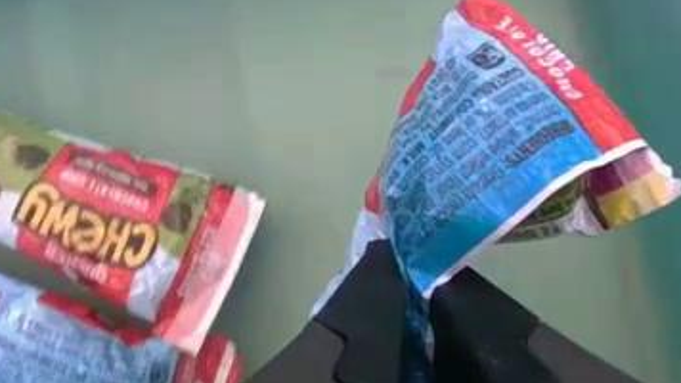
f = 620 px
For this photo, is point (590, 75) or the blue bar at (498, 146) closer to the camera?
The blue bar at (498, 146)

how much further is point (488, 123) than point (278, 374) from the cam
2.5 cm

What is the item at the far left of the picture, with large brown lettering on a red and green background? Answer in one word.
Wrapper

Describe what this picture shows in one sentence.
A dark gripper holds a crumpled, colourful snack wrapper above a pale green surface, with two more snack wrappers lying at the left.

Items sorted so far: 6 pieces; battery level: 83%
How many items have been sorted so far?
6 pieces

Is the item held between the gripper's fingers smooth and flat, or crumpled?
Crumpled and twisted

